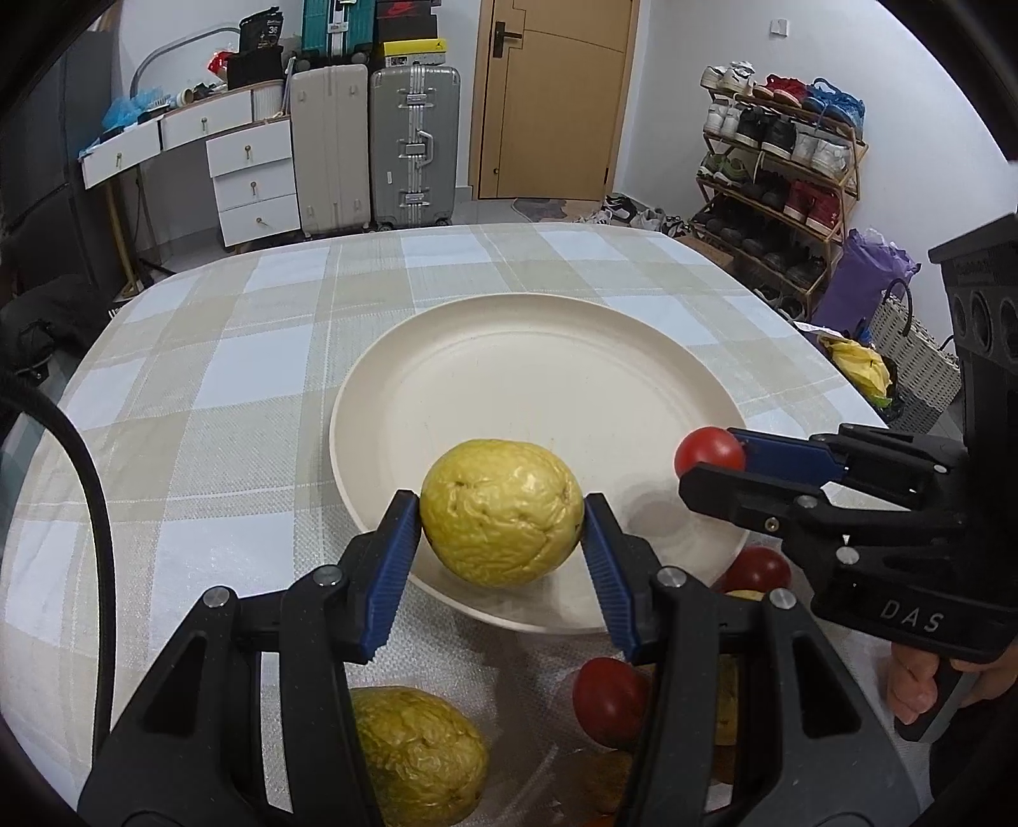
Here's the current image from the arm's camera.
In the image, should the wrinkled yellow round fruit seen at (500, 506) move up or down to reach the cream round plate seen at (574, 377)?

Up.

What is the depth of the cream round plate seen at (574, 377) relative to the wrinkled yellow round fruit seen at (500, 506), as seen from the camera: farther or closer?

Farther.

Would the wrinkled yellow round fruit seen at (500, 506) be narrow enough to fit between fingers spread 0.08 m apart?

Yep.

